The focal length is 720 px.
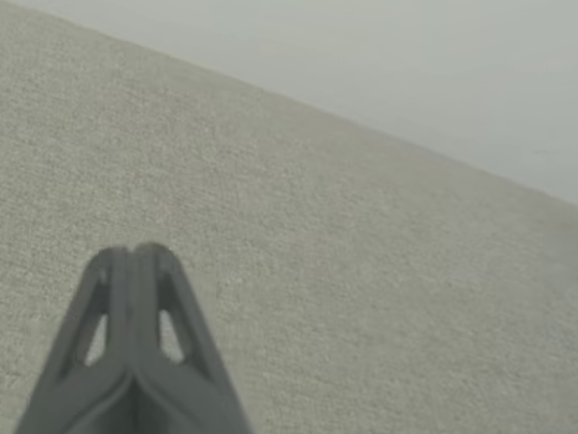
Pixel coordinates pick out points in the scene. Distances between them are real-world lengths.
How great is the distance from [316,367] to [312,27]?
17.73 inches

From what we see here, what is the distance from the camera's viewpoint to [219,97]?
17.24 inches

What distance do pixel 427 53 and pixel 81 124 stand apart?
0.443 meters

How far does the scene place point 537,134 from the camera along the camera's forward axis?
775 millimetres

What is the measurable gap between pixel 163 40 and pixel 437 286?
388mm

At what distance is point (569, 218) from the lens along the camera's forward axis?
54.3cm

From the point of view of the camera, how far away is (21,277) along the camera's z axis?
23.7 cm

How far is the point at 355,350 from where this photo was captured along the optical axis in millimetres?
292

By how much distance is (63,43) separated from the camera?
16.09 inches

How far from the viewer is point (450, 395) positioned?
0.301 m

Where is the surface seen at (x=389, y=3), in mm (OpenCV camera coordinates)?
(86, -191, 665)

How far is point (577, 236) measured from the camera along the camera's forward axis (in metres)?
0.522

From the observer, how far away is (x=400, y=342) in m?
0.311

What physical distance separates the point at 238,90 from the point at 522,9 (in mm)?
348

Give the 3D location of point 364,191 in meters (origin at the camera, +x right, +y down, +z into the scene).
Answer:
(0.039, -0.015, 0.412)

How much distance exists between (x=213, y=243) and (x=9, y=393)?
121mm

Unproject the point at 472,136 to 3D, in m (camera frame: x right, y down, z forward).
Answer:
(0.179, -0.083, 0.762)
